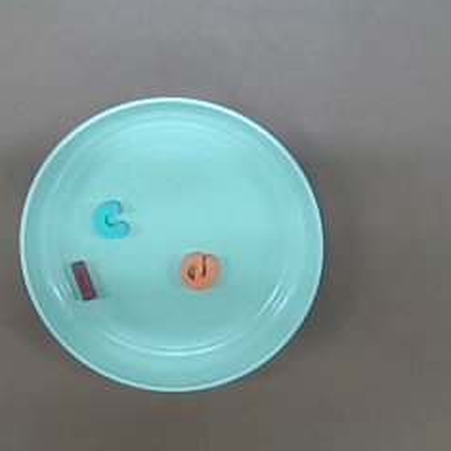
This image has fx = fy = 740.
Measured across, the green plate located at [203, 180] comes to 7.7 in.
The green plate located at [203, 180] lies at roughly 19.3 in from the camera.
